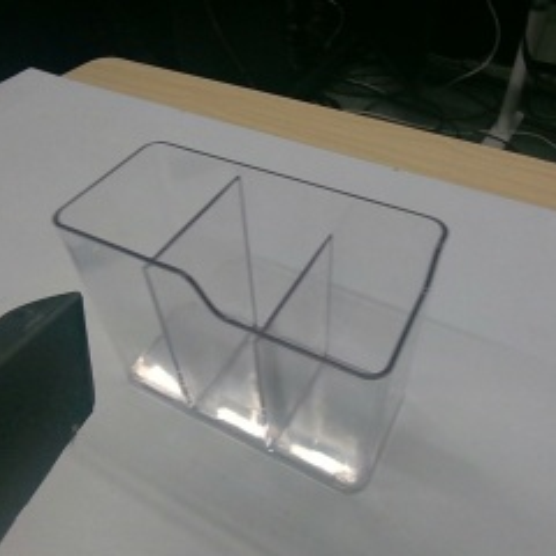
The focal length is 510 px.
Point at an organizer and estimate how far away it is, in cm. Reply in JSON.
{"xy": [255, 272], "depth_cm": 22.8}
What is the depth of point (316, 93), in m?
1.800
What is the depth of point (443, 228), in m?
0.167
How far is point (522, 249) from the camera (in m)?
0.307
